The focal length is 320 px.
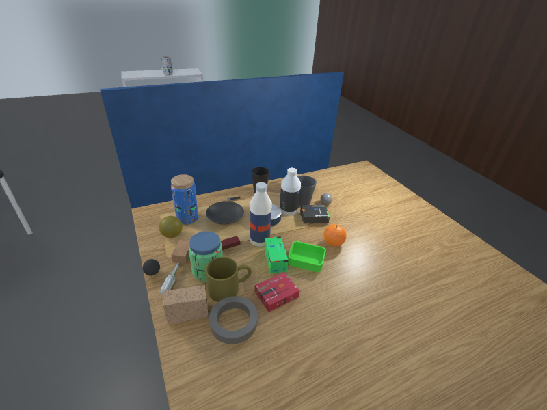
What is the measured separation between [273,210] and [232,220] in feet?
0.450

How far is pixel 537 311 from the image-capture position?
801mm

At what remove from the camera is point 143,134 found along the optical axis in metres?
1.229

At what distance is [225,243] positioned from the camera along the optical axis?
3.025ft

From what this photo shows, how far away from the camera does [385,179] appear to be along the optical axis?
130.5 cm

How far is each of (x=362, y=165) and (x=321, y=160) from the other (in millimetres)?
348

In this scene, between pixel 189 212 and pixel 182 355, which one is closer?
pixel 182 355

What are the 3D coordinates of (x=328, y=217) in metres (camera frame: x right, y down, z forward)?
(0.179, 0.041, 1.031)

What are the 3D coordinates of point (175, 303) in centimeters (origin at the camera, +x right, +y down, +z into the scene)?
(-21.3, 21.3, 69.0)

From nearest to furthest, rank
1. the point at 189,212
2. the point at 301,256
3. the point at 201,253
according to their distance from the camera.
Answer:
1. the point at 201,253
2. the point at 301,256
3. the point at 189,212

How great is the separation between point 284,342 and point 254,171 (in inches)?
24.63

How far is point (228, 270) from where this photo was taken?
81.6 centimetres

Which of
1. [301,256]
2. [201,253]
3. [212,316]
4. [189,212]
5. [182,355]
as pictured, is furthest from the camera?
[189,212]

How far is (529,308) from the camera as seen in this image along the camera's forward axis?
806 mm

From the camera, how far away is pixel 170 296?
0.702 m

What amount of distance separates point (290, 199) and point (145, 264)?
1.554ft

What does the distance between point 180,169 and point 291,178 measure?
597 millimetres

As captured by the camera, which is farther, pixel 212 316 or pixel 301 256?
pixel 301 256

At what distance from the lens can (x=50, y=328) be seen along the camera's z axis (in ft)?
5.102

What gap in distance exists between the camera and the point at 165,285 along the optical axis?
78.5 cm

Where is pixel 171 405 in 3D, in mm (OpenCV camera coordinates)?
(-188, 372, 588)

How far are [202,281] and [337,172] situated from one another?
2.490 ft

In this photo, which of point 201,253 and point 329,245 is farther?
point 329,245
